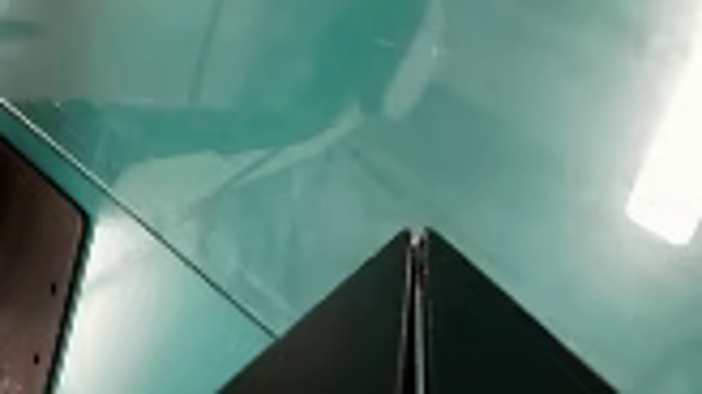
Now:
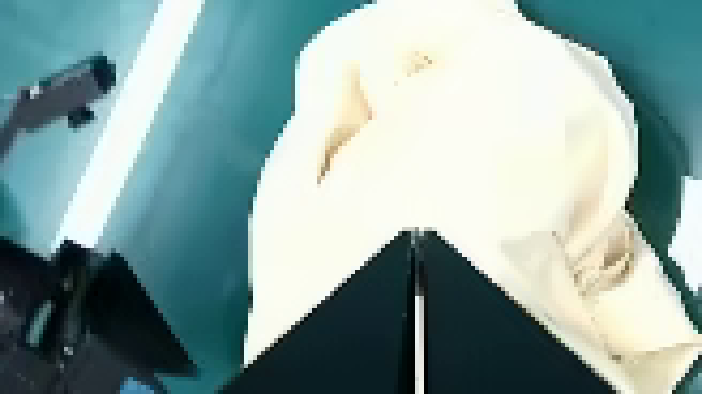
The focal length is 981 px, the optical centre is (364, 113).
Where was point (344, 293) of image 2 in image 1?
on the gripper
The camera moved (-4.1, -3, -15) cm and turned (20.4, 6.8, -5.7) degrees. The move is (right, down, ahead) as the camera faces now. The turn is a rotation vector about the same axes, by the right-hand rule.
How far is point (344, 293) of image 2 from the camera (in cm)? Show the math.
In image 1: it moves with the camera, so can't triangulate
Estimated depth ~ 13.8 cm
